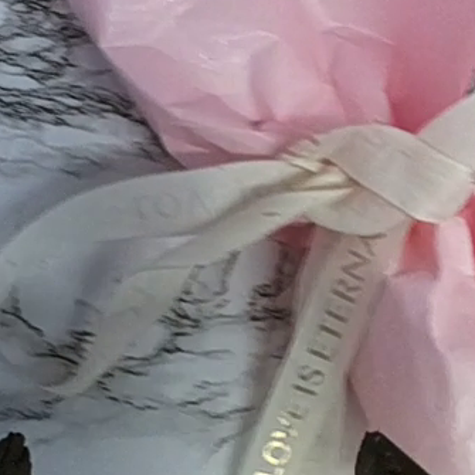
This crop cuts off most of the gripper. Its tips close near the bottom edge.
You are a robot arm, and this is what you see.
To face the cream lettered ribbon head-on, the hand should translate 6.0 centimeters right and 3.2 centimeters up.
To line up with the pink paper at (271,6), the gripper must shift right.
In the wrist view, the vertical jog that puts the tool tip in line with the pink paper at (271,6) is 8.9 centimeters up.
